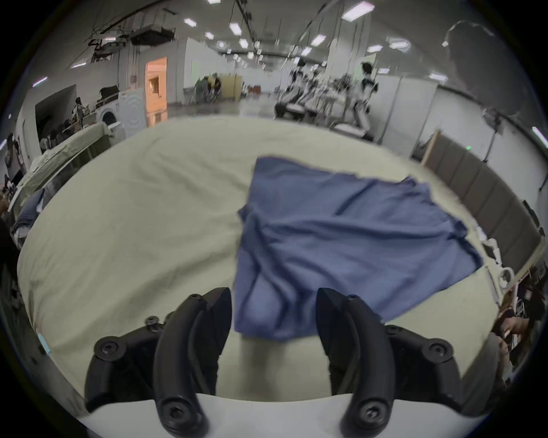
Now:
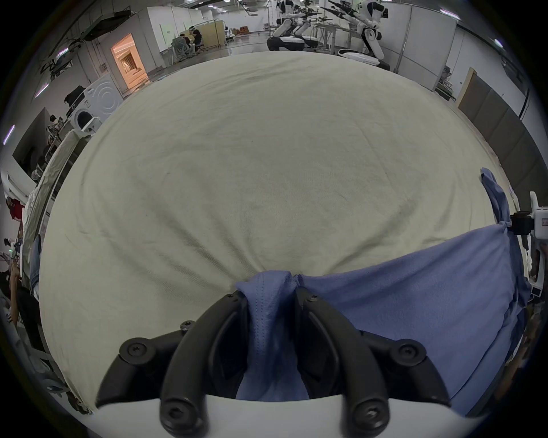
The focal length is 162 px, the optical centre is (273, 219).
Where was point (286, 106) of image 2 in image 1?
[291, 155]
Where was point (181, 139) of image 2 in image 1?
[236, 156]
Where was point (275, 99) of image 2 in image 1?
[286, 151]
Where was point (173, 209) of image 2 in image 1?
[239, 179]
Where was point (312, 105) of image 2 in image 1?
[304, 156]
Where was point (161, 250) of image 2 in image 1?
[232, 190]
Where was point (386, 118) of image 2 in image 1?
[345, 166]
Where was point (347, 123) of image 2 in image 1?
[321, 166]
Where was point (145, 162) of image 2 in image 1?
[213, 160]
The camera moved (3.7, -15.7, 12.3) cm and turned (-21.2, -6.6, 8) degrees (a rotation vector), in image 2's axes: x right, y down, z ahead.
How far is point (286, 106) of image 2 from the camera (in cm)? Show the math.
Match in image 1: (291, 155)
Lens distortion: too large to triangulate
Depth ~ 18.2 cm
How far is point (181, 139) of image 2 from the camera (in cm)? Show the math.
Match in image 1: (236, 156)
Lens distortion: too large to triangulate
Depth ~ 16.6 cm
